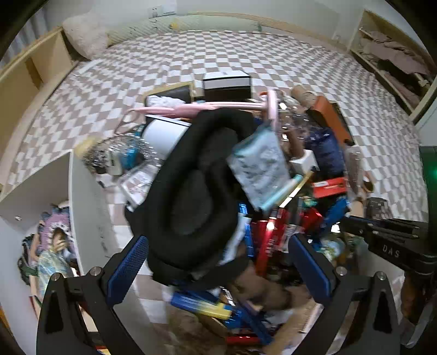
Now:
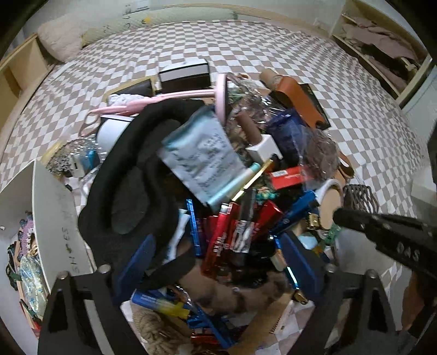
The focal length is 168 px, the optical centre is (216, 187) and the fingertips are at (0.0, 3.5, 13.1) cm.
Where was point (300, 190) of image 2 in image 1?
[333, 199]
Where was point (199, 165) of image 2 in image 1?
[259, 173]
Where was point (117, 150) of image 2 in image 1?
[178, 152]
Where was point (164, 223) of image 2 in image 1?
[229, 225]
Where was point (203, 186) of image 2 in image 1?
[258, 193]
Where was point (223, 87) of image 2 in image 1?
[275, 104]
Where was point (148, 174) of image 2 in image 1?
[214, 177]
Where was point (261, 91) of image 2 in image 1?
[298, 108]
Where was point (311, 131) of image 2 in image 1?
[344, 149]
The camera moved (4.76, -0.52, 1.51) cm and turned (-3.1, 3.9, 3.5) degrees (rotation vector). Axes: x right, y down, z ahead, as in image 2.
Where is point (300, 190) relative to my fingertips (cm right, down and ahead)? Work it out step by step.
Same point in image 1: (333, 199)
Lens distortion: too large to triangulate
Depth ≈ 18.3 cm
Right of the camera ≈ 9.9 cm
Down from the camera ≈ 0.4 cm
Offset = (right, down, depth) − fingertips = (9.9, 0.4, 18.3) − (0.0, 3.5, 13.1) = (9.9, -3.1, 5.2) cm
Is that point where the fingertips would close? no
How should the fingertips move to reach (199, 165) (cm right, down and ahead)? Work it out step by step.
Same point in image 1: (259, 173)
Lens distortion: small
With the camera's turn undone = (259, 173) rotated by (3.1, -3.9, -3.5) degrees = (246, 162)
Disparity in x = 246 − 199 = 47 px
Pixels from centre = 246 − 216 = 30 px
Depth = (focal length × move right − pixels from centre × move ahead) ÷ disparity = (168 × 4.76 − 30 × 1.51) ÷ 47 = (799.68 − 45.3) ÷ 47 = 754.38 ÷ 47 = 16.1 cm
Right of the camera = (x − centre x) × depth ÷ focal length = (199 − 216) × 16.1 ÷ 168 = -1.6 cm
Down from the camera = (y − centre y) × depth ÷ focal length = (165 − 187) × 16.1 ÷ 168 = -2.1 cm
Offset = (right, down, depth) − fingertips = (-1.6, -2.1, 16.1) − (0.0, 3.5, 13.1) = (-1.6, -5.6, 3.0) cm
Is that point where the fingertips would close? no
